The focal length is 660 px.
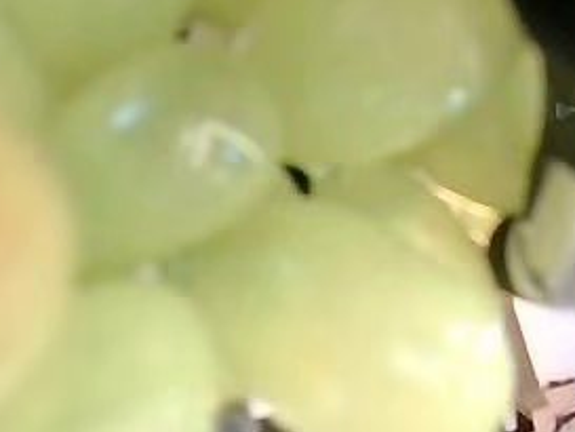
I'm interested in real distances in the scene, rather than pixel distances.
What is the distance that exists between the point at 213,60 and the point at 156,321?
0.032m

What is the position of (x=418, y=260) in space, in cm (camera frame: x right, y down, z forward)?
(1.7, 0.6, 8.7)

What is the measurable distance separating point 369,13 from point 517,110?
0.024 meters

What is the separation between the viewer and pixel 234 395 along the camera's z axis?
8.5cm

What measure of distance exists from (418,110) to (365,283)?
2.3 centimetres

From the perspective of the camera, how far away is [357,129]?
8.5cm

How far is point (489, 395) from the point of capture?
0.289 ft

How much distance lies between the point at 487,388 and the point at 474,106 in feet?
0.121

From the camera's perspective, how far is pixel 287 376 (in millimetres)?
84

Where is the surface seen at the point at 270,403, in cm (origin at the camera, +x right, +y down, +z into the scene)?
(-0.2, 2.4, 8.8)

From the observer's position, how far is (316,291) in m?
0.084

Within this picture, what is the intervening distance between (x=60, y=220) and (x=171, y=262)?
0.015m

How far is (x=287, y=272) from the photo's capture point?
0.279 feet

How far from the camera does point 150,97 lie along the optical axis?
7.5 cm

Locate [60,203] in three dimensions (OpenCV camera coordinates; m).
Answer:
(-0.026, -0.002, 0.077)

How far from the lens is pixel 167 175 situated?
0.077 metres

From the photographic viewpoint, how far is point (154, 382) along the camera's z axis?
0.079 m
